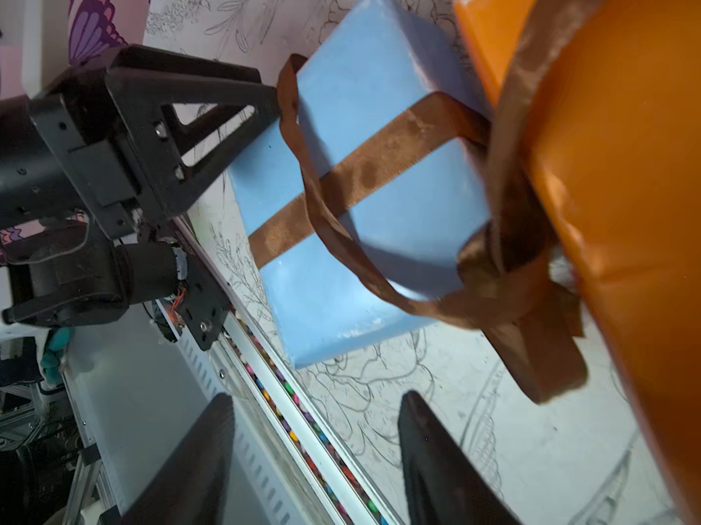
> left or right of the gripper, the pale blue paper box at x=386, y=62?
right
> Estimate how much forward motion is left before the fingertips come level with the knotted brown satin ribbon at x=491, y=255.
28 millimeters
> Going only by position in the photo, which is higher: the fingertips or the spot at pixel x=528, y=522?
the fingertips
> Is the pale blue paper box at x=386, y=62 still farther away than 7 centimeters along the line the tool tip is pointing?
yep
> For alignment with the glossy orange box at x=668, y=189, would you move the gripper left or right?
right
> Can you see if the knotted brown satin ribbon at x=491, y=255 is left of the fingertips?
nope
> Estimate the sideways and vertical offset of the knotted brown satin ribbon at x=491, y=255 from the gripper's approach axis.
right: 56 millimeters, up: 32 millimeters
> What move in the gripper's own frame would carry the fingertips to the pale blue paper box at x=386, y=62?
right: 30 millimeters, up: 82 millimeters, forward: 93 millimeters
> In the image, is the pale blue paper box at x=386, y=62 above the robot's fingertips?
yep
